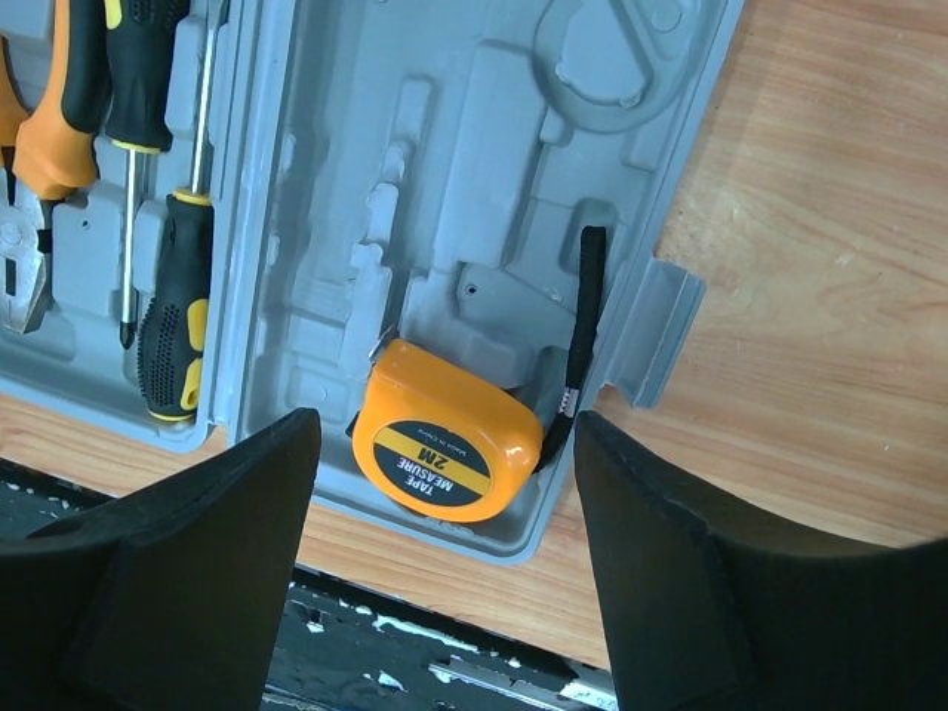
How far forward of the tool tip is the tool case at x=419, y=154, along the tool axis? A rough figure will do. 3 in.
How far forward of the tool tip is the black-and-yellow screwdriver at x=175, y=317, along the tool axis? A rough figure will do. 2 in.
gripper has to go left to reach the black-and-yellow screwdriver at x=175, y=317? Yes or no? Yes
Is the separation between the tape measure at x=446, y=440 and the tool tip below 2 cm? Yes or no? No
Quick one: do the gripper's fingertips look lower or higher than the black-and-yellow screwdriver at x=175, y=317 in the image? Lower.
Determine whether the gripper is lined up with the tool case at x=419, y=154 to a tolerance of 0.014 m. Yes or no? No
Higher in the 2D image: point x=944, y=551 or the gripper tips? The gripper tips.
